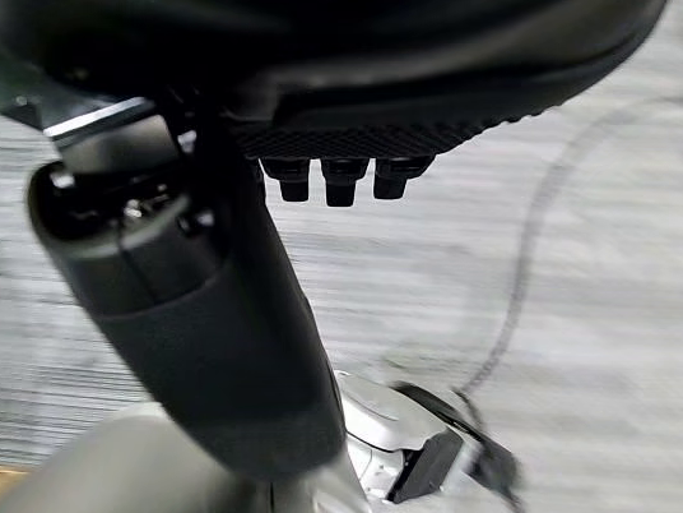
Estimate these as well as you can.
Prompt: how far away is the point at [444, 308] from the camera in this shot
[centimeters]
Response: 71.6

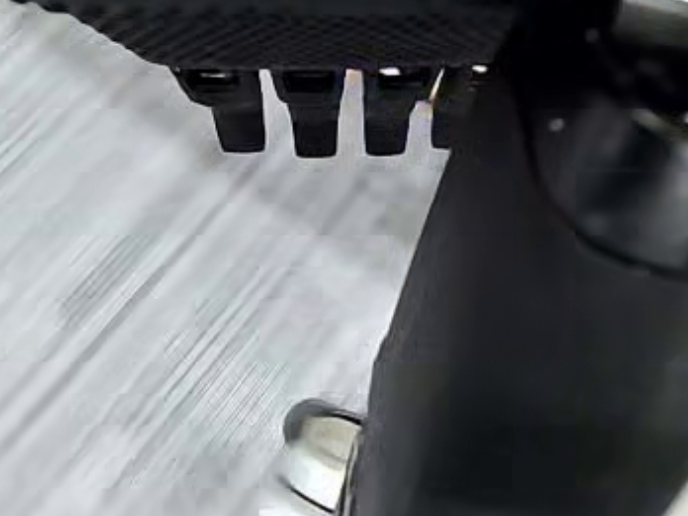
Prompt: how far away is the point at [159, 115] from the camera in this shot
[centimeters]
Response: 70.2

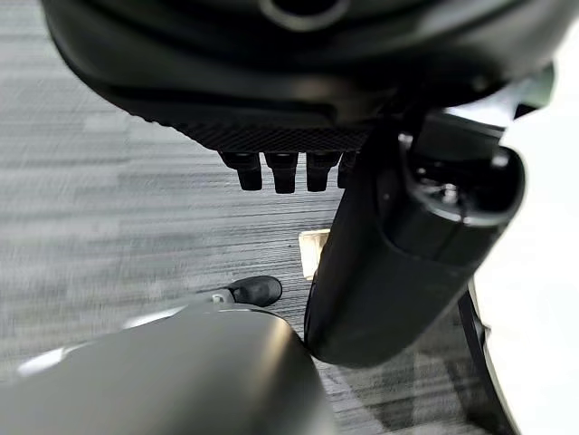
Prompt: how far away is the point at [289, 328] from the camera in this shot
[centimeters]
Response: 10.9

